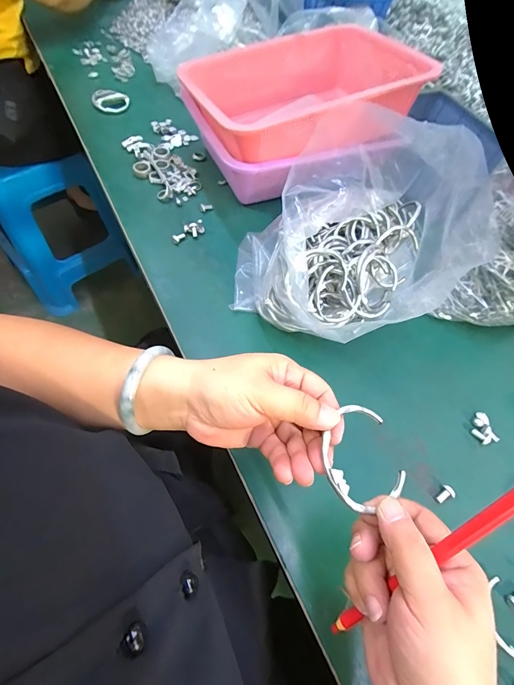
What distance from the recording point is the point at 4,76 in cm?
69.5

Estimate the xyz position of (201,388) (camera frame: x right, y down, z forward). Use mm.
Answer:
(-36, 30, 214)

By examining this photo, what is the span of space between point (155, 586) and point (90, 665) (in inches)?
1.49

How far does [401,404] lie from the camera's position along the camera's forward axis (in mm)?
366

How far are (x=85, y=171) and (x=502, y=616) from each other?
1.166 m

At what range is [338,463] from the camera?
1.068ft

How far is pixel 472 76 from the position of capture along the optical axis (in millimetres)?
668

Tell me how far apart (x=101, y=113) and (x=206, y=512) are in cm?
65.3

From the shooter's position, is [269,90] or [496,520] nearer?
[496,520]

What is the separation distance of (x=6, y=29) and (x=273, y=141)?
2.412 ft

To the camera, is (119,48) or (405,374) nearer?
(405,374)

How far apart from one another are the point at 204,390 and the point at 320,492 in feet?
0.547

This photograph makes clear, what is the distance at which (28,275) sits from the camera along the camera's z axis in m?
1.085

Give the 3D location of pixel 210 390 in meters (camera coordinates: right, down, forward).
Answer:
(-0.030, 0.031, 0.211)

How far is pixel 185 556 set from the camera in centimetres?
18.9

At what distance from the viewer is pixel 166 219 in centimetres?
45.9

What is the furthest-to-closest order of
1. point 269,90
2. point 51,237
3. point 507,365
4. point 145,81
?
point 51,237, point 145,81, point 269,90, point 507,365

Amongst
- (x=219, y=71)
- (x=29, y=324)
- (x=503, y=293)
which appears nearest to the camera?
(x=29, y=324)

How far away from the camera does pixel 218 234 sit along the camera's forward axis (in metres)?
0.458

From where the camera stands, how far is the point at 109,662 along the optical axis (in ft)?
0.423

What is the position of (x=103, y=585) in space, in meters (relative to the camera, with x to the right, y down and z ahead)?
(-0.067, 0.107, 0.145)

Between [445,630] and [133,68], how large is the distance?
0.903m

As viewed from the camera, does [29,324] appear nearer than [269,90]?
Yes
